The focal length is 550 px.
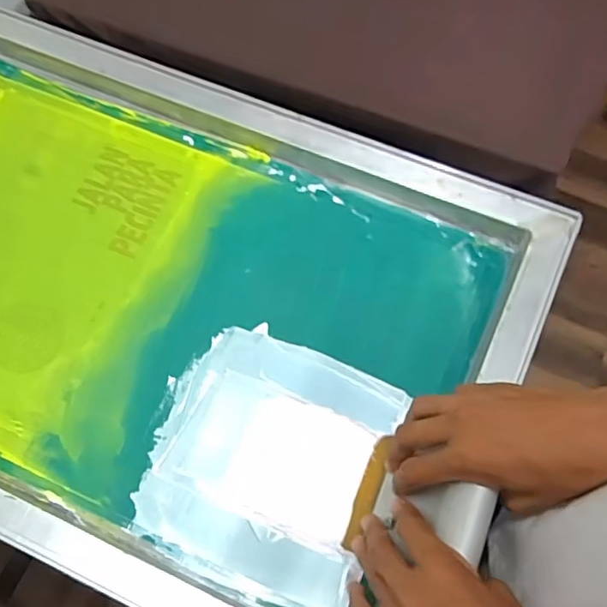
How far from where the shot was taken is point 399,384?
1.624ft

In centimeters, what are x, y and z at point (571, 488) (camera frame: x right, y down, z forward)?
(15.2, 10.7, 31.8)

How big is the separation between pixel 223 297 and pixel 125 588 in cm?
26.7

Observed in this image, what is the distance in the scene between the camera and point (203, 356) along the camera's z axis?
494mm

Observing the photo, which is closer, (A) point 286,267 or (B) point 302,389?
(B) point 302,389

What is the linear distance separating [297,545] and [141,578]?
127mm

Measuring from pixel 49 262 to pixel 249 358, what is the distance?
216 millimetres

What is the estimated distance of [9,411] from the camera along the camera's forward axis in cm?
46.1

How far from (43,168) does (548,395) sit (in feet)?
1.666

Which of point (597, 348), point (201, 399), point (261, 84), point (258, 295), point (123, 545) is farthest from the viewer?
point (597, 348)

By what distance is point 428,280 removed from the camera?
0.542 metres

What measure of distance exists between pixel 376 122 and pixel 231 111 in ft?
0.499

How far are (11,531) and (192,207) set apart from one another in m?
0.338

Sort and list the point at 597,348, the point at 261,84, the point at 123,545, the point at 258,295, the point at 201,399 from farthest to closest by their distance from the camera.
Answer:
the point at 597,348
the point at 261,84
the point at 258,295
the point at 201,399
the point at 123,545

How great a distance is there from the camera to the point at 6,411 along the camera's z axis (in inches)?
18.15

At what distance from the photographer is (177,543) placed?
0.418 meters

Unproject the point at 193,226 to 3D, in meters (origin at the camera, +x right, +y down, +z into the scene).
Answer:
(-0.109, -0.070, 0.551)

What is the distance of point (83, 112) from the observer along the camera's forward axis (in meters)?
0.607

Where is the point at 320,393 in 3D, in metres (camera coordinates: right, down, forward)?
(0.013, 0.081, 0.485)

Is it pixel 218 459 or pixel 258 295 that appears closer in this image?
pixel 218 459

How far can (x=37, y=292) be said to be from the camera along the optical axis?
512 millimetres

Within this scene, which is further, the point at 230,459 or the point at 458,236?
the point at 458,236

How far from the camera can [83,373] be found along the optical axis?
0.479 meters
